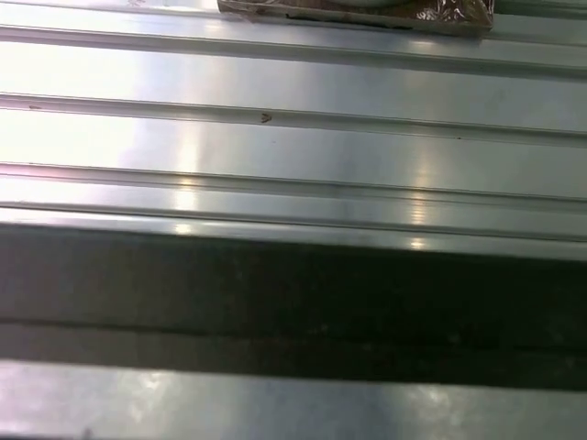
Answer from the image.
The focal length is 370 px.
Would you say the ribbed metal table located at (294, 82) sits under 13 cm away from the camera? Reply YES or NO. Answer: NO.
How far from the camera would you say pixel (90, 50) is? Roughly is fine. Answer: Roughly 21 cm.
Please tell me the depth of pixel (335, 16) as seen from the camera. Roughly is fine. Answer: Roughly 21 cm.
